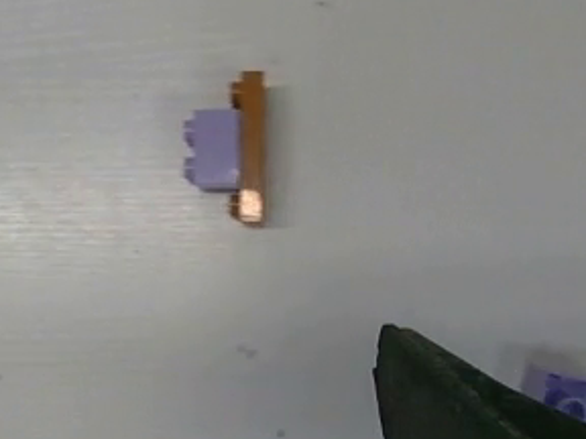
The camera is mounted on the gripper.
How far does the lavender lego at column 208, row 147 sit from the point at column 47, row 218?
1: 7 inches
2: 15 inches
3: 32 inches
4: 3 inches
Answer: 4: 3 inches
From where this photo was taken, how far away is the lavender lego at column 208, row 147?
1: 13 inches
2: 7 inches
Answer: 1: 13 inches
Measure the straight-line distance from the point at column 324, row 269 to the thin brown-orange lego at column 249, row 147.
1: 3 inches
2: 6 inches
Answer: 1: 3 inches
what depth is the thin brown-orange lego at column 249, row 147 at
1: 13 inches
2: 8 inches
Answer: 1: 13 inches
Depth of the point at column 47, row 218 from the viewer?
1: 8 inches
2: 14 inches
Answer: 2: 14 inches
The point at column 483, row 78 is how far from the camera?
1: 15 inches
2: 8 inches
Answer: 1: 15 inches
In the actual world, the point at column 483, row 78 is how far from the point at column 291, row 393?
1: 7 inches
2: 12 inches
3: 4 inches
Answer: 1: 7 inches
